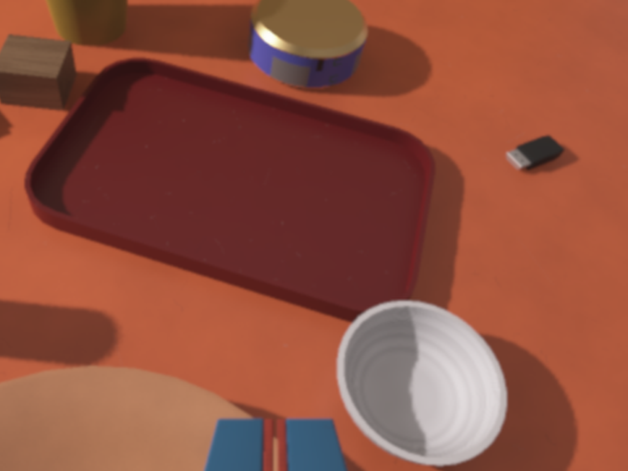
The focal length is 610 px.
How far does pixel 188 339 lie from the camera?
0.307 m

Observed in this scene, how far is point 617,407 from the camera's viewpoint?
1.079 ft

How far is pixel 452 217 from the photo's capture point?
387 mm

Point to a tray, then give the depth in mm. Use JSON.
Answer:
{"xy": [240, 186], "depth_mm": 368}

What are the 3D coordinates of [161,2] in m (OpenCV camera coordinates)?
(-0.123, -0.186, 0.470)

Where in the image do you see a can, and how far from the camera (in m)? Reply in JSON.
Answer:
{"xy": [306, 36], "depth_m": 0.415}

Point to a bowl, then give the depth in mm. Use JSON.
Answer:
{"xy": [421, 384], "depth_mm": 312}

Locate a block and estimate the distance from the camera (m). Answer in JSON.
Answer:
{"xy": [34, 72], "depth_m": 0.362}

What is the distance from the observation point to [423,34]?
499 mm

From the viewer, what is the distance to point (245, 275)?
31.9 cm

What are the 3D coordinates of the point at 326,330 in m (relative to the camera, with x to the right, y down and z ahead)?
(0.005, 0.051, 0.324)

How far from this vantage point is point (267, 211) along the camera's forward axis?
0.361 meters

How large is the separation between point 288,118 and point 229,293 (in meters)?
0.142

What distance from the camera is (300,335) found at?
0.320m

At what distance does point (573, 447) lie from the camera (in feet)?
1.021
